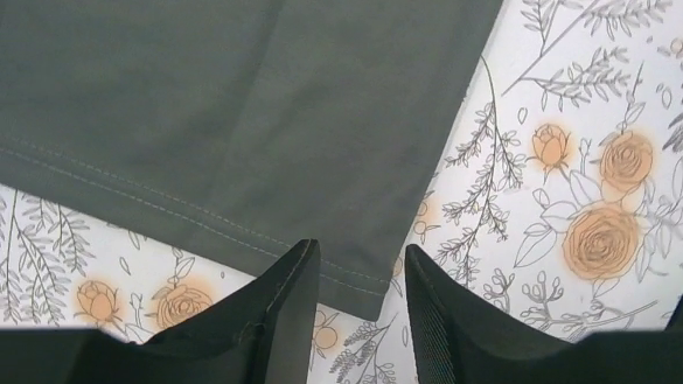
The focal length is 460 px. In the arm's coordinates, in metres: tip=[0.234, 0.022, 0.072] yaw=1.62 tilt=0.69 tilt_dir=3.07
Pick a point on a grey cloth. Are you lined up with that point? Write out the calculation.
Grey cloth: at (234, 85)
Going straight down, the gripper lands at: (347, 210)
Error right in the image ≈ -0.048 m
Error up in the image ≈ 0.055 m
Image right, in the arm's axes = (cos(yaw), sin(yaw)) = (cos(1.62), sin(1.62)) = (-0.049, 0.999)
Image up, in the arm's axes = (-sin(yaw), cos(yaw)) = (-0.999, -0.049)
Move = error right · image right + error up · image up = -0.048 · (-0.049, 0.999) + 0.055 · (-0.999, -0.049) = (-0.053, -0.051) m
Goal = tip + move = (0.234, 0.022) + (-0.053, -0.051) = (0.181, -0.029) m
Length of the move = √((-0.053)² + (-0.051)²) = 0.074 m
Lined up (within 0.02 m)? 0.074 ≥ 0.02, so no
